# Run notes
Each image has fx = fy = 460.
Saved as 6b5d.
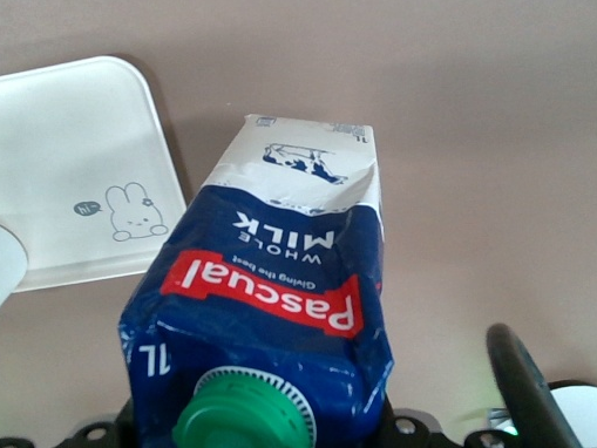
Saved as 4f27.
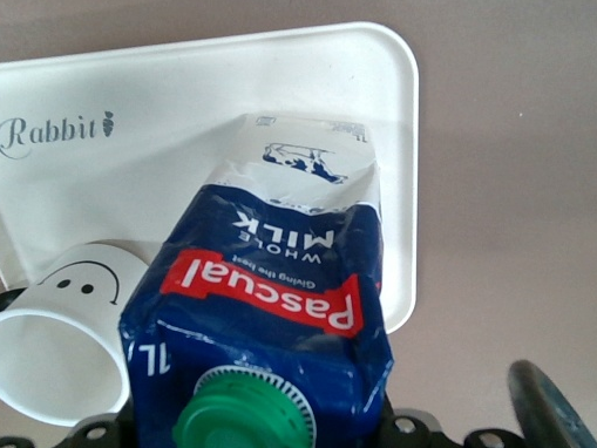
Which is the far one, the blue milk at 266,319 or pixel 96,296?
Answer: Pixel 96,296.
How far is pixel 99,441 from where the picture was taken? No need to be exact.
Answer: 0.11 m.
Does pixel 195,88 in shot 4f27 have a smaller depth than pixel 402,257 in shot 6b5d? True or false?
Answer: True.
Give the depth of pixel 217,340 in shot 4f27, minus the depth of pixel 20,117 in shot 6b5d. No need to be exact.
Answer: -0.30 m.
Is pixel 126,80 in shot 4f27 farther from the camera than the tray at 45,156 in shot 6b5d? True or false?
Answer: False.
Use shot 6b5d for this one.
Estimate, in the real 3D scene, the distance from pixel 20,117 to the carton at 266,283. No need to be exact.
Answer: 0.39 m.
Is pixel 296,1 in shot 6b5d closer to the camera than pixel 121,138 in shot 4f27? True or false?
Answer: False.
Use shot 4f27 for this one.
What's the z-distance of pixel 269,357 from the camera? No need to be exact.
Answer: 0.11 m.
